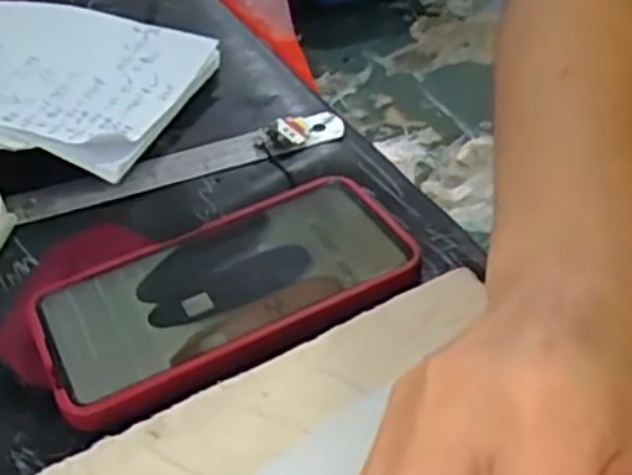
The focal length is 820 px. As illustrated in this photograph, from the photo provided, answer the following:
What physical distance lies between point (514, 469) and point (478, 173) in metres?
1.557

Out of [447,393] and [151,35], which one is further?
[151,35]

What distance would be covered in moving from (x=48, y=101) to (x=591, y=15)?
0.301 metres

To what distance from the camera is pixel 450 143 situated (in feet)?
5.708

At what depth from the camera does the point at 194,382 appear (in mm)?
326

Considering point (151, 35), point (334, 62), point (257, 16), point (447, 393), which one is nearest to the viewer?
point (447, 393)

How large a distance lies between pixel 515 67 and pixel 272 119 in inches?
7.23

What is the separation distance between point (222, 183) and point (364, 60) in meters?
1.748

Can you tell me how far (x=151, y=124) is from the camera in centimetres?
46.5

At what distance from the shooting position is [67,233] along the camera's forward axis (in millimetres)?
416

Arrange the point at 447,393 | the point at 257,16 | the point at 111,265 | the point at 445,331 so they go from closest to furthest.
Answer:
the point at 447,393
the point at 445,331
the point at 111,265
the point at 257,16

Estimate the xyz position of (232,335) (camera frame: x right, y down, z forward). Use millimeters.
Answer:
(-34, 40, 337)

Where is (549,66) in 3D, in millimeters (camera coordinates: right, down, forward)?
(92, -67, 320)

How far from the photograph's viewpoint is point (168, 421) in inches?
11.72

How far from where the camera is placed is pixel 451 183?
1671mm

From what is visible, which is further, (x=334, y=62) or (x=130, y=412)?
(x=334, y=62)

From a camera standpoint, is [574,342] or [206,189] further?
[206,189]

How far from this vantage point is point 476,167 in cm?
170.7

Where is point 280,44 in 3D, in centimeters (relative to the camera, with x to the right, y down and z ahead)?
(-3.3, -18.4, 76.9)

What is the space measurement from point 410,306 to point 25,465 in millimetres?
163

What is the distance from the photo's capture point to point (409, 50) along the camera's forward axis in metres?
2.169

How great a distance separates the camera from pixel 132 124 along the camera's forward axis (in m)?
0.463

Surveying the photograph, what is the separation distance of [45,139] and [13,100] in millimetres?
39
